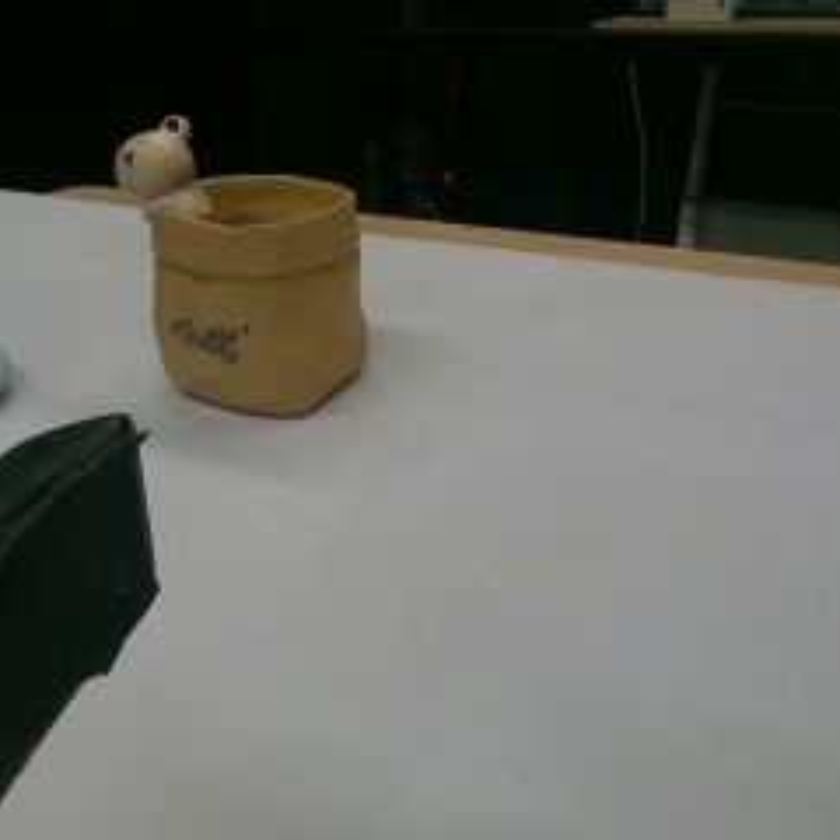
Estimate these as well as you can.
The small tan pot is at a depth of 275 mm.
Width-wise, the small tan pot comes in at 77 mm.
